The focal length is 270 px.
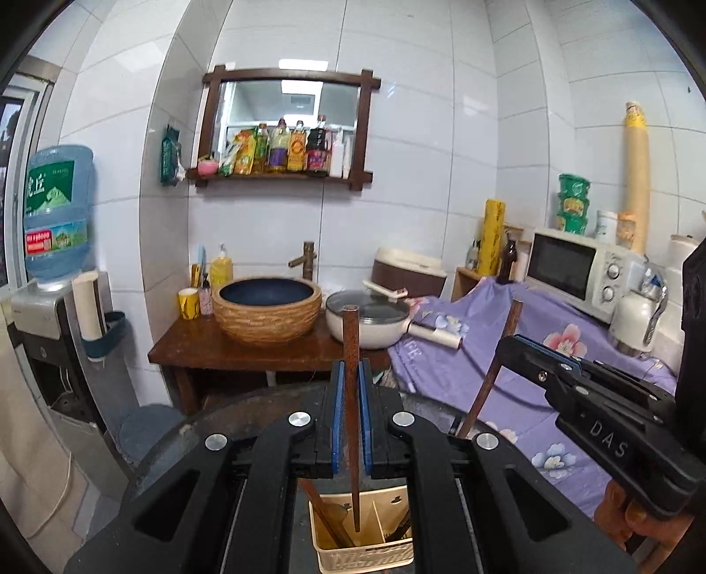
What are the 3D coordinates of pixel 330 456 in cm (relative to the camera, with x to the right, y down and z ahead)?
(-0.6, 4.5, 6.6)

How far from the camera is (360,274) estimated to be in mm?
1224

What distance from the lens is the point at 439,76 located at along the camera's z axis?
96.7 centimetres

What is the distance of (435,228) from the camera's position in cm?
122.4

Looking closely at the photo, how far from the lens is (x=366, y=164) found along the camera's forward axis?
107.3 cm

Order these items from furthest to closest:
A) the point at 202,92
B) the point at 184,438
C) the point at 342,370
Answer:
the point at 202,92 → the point at 184,438 → the point at 342,370

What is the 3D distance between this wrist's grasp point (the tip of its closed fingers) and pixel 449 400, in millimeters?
743

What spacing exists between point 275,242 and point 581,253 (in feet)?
3.917

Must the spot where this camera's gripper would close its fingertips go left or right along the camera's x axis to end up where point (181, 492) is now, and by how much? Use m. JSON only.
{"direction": "left", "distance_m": 0.046}

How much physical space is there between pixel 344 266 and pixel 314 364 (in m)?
0.540

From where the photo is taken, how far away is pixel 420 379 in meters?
0.804

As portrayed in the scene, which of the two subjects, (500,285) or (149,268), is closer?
(149,268)

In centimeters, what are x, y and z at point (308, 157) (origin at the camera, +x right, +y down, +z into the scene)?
(-16.5, -52.7, 92.0)

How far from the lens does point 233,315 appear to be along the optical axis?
74.0 centimetres

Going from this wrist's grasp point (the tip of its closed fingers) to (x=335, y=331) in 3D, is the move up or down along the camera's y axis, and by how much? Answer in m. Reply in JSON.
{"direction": "down", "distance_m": 0.075}

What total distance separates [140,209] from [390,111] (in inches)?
42.15

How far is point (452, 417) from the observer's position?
0.564 meters

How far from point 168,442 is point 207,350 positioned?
391 millimetres

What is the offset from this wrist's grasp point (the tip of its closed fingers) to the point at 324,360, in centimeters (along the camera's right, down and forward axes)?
(-8.2, 15.3, 65.4)

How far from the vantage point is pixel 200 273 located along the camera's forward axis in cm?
100.7

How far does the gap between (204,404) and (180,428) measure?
1.526ft

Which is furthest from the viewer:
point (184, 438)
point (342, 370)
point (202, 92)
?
point (202, 92)

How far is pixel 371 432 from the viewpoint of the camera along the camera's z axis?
74mm

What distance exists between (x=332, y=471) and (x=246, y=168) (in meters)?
1.072

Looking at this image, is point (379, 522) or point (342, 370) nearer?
point (342, 370)

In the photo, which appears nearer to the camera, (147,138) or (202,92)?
(147,138)

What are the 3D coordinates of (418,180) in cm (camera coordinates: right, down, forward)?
(30.5, -53.4, 113.6)
